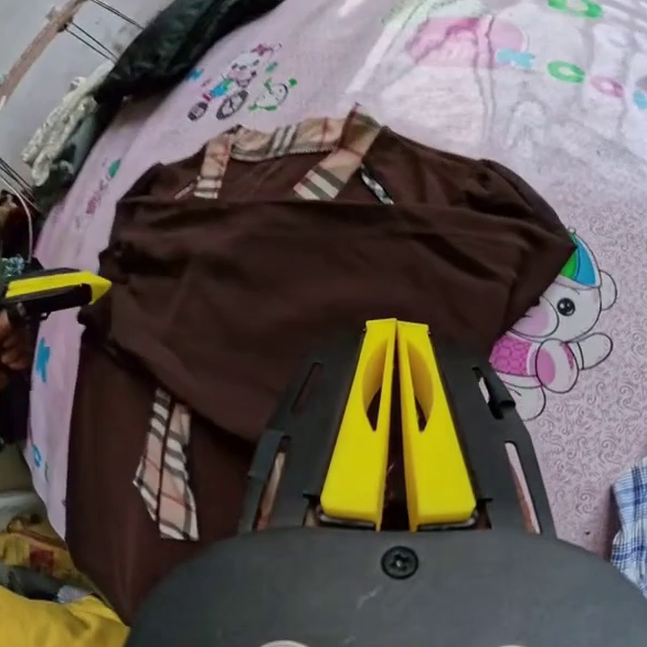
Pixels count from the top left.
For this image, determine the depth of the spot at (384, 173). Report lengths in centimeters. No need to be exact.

Somewhere near 25 centimeters.

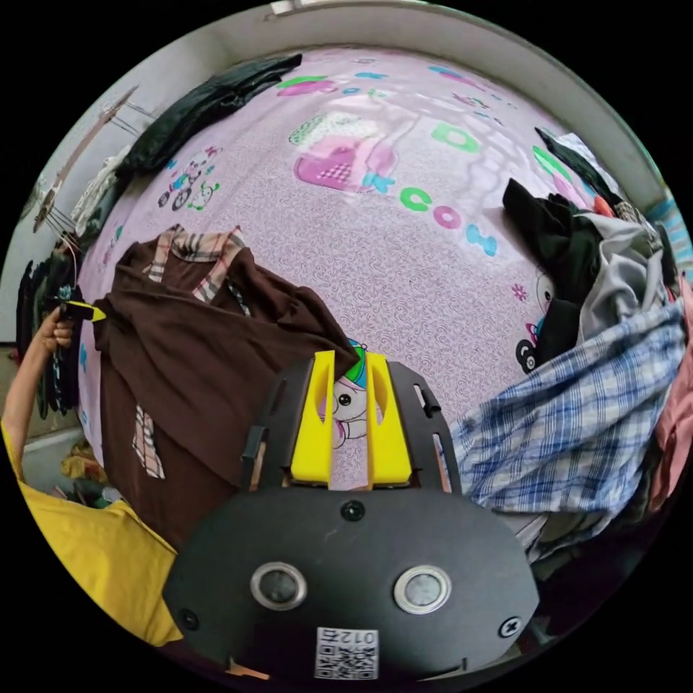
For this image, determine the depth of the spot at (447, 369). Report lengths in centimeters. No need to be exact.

Somewhere near 22 centimeters.

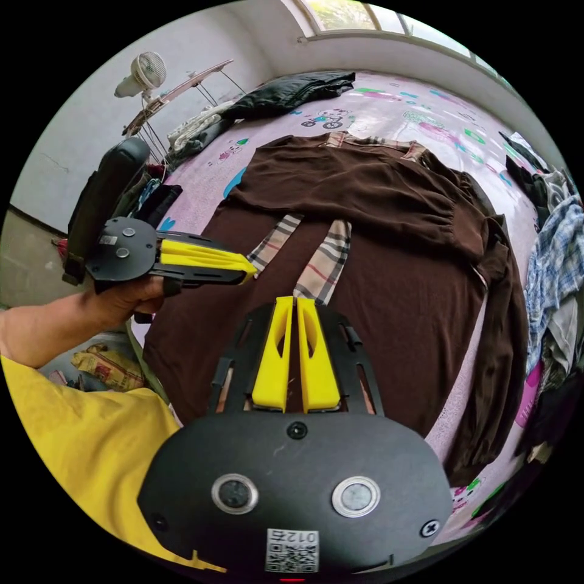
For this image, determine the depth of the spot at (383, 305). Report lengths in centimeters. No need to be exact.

Somewhere near 21 centimeters.

